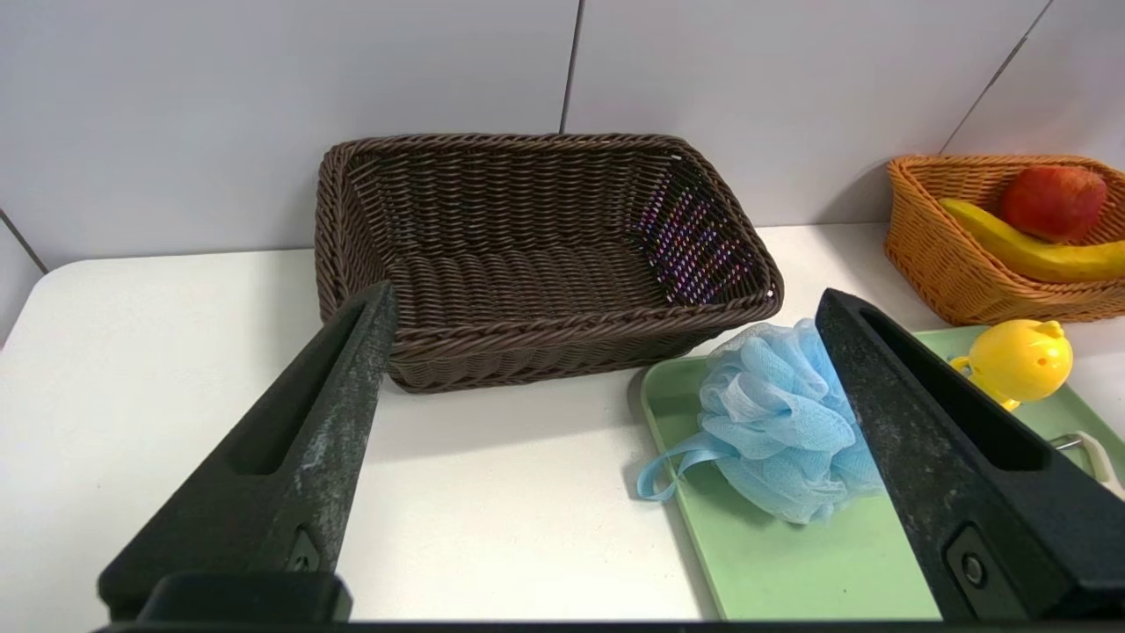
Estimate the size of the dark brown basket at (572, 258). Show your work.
Real size ~ 29.5 cm
Edges: (316, 271), (759, 241)
Size in the image = sqrt((759 - 316)**2 + (271 - 241)**2) = 444 px
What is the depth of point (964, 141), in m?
0.565
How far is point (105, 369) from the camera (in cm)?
38.0
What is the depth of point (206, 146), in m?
0.395
